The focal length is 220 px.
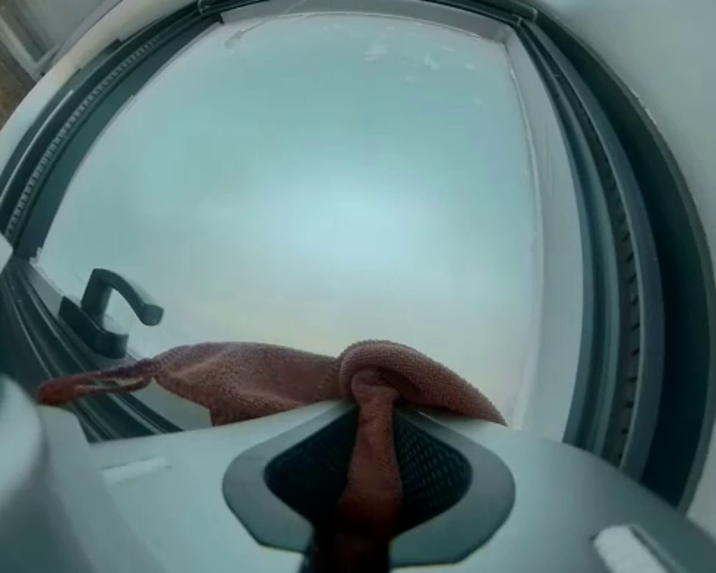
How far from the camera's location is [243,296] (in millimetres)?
158

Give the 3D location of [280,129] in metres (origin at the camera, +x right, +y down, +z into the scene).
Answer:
(-0.084, -0.166, 0.204)

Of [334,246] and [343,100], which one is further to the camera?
[343,100]

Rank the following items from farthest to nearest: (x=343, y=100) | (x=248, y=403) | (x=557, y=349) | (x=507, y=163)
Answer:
(x=343, y=100)
(x=507, y=163)
(x=557, y=349)
(x=248, y=403)

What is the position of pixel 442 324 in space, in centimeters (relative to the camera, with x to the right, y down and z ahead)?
(6.1, 2.7, 15.1)

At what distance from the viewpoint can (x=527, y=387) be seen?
13.1 centimetres

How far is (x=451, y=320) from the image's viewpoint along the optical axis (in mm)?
151

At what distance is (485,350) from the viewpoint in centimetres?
14.5

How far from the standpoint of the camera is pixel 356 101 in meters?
0.21

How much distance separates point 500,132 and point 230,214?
0.30m

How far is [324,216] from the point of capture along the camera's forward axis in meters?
0.17

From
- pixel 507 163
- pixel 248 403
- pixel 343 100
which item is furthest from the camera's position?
pixel 343 100

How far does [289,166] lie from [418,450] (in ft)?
0.75

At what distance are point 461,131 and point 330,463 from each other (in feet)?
0.99

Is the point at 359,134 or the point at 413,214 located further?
the point at 359,134

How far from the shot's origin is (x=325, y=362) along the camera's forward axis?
0.341ft

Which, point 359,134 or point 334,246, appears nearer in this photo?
point 334,246

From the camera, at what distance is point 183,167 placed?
0.20 metres

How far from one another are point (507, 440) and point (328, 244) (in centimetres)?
15.7

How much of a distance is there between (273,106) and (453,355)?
0.32 meters

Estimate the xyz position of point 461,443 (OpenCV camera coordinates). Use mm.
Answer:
(32, 49, 56)

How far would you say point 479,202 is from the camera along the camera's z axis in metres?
0.18

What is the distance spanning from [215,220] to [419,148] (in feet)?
0.65
